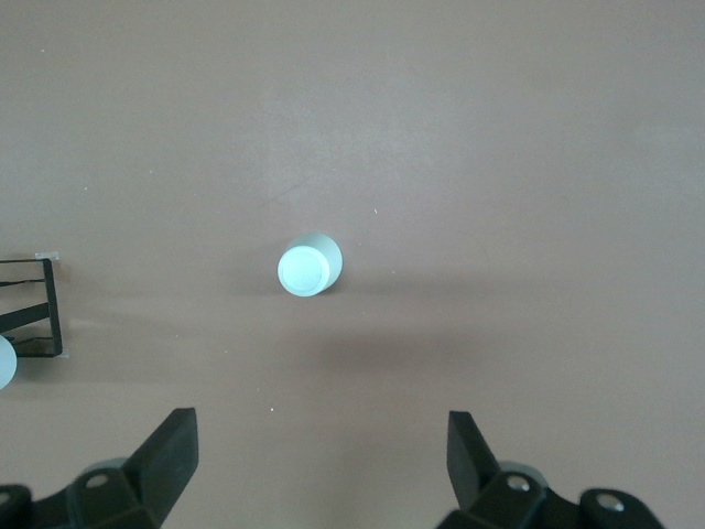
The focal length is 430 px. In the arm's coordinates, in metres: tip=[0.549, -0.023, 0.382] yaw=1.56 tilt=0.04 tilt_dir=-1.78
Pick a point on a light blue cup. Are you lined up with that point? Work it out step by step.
Light blue cup: pixel (312, 261)
Going straight down, the gripper lands at: (355, 280)
Error right in the picture: about -0.043 m
Error up in the picture: about 0.034 m
Picture right, in the arm's axes = (cos(yaw), sin(yaw)) = (cos(1.56), sin(1.56)) = (0.011, 1.000)
Picture up, in the arm's axes = (-sin(yaw), cos(yaw)) = (-1.000, 0.011)
Move = error right * picture right + error up * picture up = -0.043 * (0.011, 1.000) + 0.034 * (-1.000, 0.011) = (-0.034, -0.043) m
New position = tip + move = (0.549, -0.023) + (-0.034, -0.043) = (0.515, -0.066) m
Length of the move = sqrt((-0.034)^2 + (-0.043)^2) = 0.055 m
Lined up (within 0.02 m)? 0.055 >= 0.02, so no
